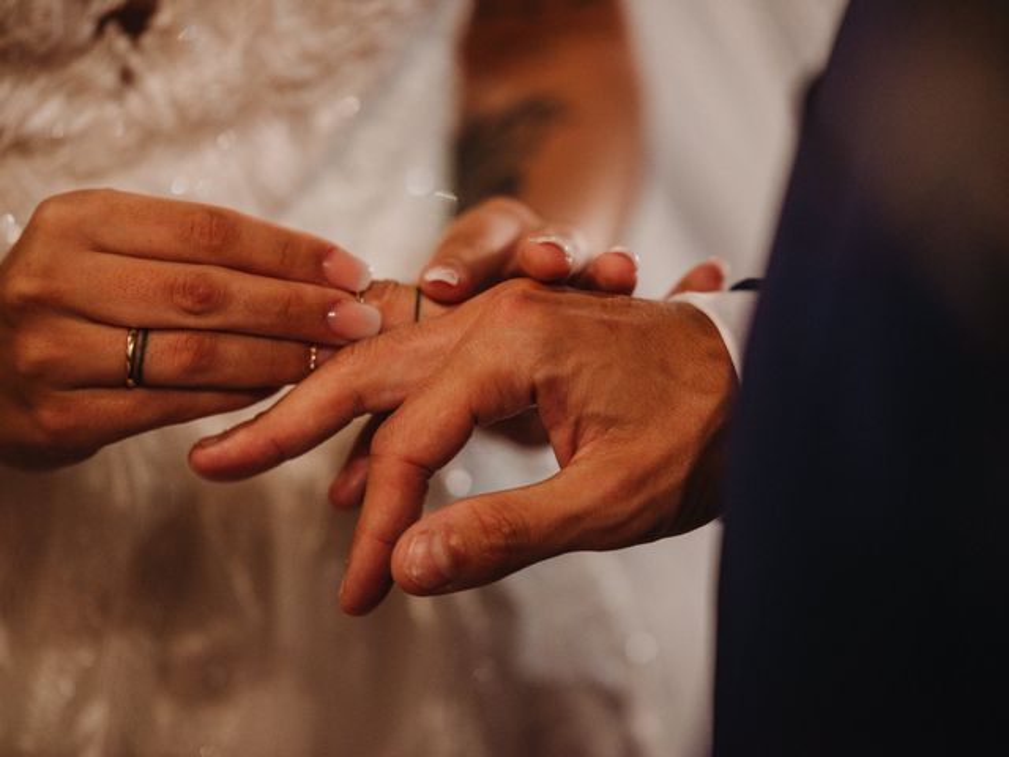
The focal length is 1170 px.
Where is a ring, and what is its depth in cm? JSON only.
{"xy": [136, 355], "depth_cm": 37.0}
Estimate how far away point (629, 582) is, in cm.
48.9
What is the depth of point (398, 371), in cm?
38.1
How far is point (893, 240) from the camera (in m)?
0.259
